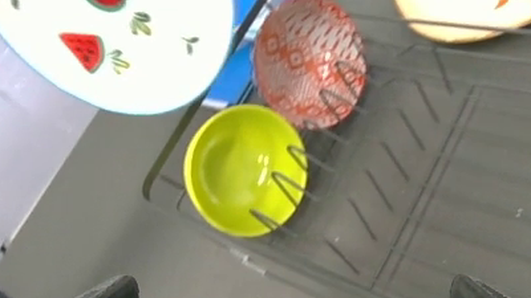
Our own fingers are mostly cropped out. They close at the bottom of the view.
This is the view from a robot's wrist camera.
- The red-patterned bowl at [307, 58] sideways from the fingers: how far?
- 5 millimeters to the right
- What is the forward (approach-axis) distance from the jaw tips to the red-patterned bowl at [307, 58]?
- about 337 millimeters
